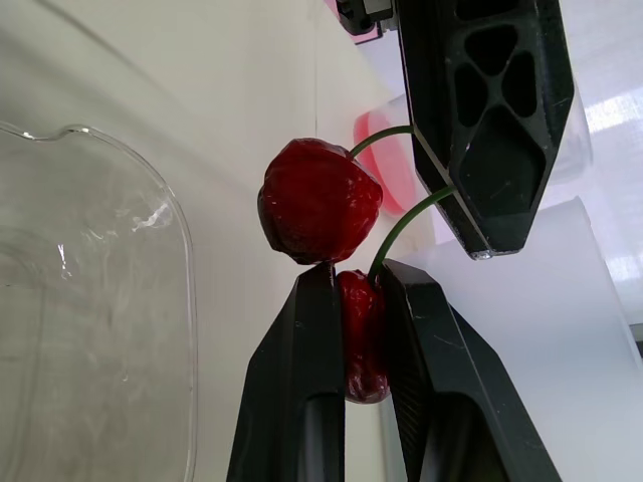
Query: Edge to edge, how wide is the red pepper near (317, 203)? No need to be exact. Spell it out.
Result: Three centimetres.
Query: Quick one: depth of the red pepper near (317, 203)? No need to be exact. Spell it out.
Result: Nine centimetres.
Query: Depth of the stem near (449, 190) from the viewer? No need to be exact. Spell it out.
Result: Eight centimetres.
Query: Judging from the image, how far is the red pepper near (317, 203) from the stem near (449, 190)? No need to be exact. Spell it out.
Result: Three centimetres.
